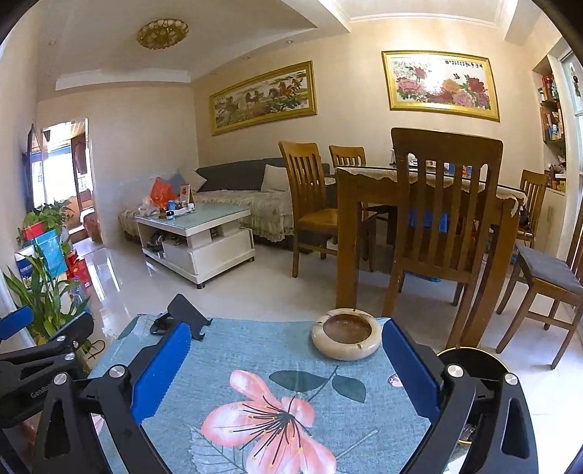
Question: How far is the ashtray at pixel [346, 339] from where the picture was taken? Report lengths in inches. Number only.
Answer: 16.5

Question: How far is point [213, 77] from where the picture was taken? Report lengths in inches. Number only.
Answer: 119.5

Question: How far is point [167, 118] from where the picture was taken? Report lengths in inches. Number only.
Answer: 121.8

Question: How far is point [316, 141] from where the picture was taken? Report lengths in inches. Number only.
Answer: 102.8

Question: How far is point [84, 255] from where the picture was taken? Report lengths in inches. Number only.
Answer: 92.3

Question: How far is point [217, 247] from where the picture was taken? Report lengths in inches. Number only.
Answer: 65.3

